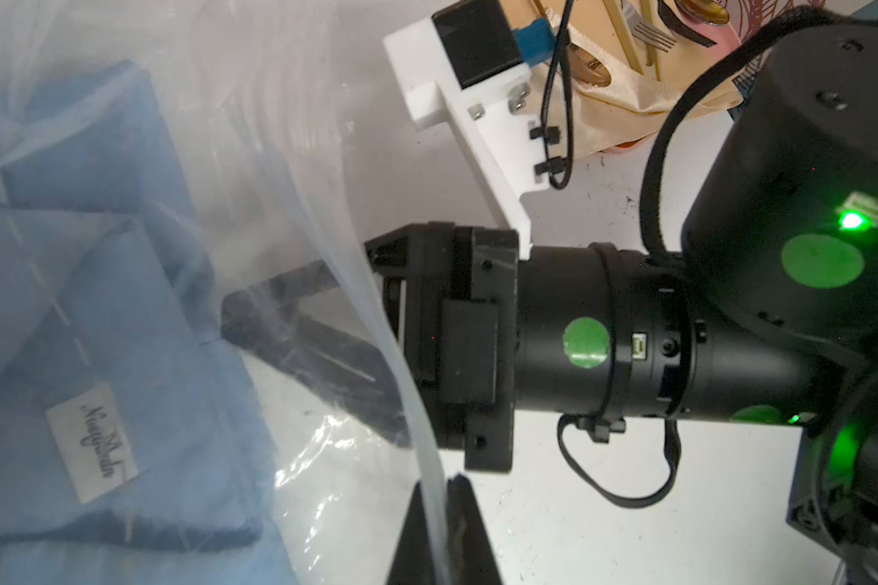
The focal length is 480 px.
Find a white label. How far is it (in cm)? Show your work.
Location: (92, 443)
Edges: (75, 396), (112, 490)
Size in the image = sqrt((112 - 75)^2 + (490 - 396)^2) = 101 px
Actual size: about 3.0 cm
Distance = focal length * actual size / size in the image = 480 * 3.0 / 101 = 14.3 cm
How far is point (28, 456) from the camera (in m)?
0.14
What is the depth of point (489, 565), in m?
0.07
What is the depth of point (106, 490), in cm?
15.0
